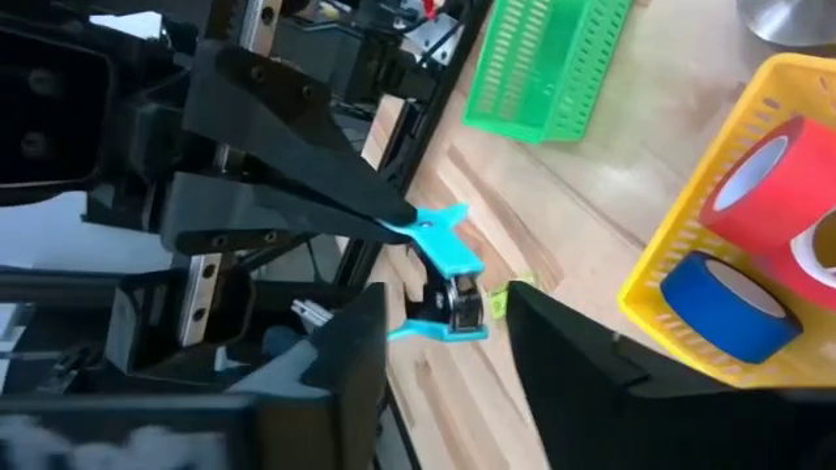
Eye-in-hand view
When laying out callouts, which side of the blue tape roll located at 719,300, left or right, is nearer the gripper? left
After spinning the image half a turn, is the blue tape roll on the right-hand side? no
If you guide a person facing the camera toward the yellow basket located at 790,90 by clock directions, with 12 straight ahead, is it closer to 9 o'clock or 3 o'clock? 9 o'clock
